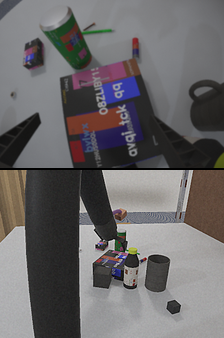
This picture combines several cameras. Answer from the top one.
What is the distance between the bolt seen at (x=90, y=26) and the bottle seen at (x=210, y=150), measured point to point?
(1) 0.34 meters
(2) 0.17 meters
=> 1
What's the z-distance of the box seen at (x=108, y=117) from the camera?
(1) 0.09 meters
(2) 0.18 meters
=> 2
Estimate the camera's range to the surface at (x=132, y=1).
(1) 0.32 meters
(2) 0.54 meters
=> 1
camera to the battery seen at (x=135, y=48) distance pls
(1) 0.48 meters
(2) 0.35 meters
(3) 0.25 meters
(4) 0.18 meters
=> 3
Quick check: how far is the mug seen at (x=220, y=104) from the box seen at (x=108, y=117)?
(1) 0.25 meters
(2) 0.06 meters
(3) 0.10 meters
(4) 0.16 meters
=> 4
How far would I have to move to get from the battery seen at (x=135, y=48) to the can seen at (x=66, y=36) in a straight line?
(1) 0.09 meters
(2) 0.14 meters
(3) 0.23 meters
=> 2
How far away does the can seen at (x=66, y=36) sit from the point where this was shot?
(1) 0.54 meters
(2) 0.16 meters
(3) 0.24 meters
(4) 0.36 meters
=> 2
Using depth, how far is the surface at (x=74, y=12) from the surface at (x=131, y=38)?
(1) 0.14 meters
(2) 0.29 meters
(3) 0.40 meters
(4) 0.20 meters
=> 4
